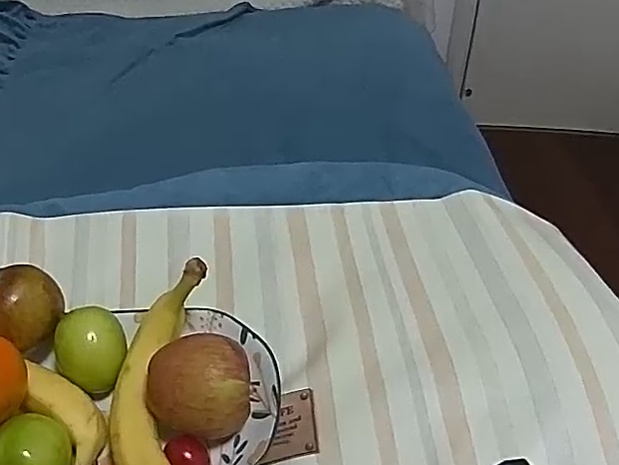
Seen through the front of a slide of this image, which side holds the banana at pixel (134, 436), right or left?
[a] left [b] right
a
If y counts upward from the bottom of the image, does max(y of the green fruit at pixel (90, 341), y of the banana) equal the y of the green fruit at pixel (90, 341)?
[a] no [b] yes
b
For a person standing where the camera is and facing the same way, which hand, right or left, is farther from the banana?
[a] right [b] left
a
